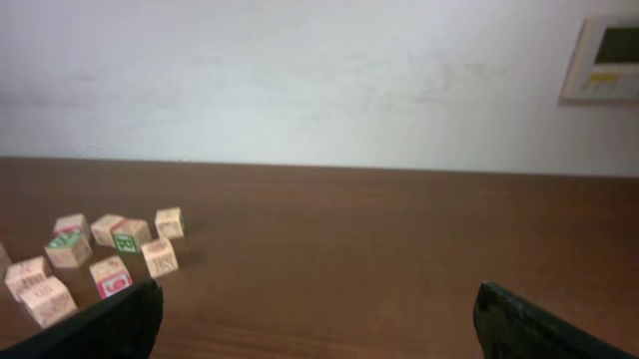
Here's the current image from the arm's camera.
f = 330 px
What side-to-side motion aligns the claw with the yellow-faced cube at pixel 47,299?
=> 26.2 cm to the left
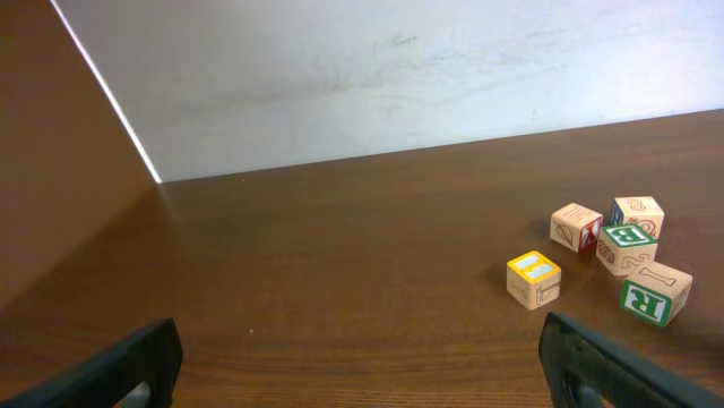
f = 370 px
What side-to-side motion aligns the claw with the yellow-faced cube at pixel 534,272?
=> 13.6 cm to the right
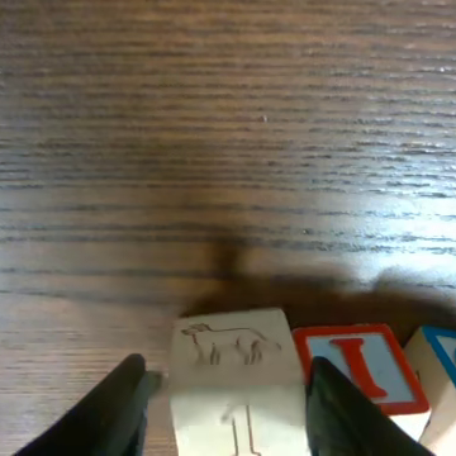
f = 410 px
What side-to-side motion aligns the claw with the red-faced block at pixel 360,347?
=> 3.6 cm to the right
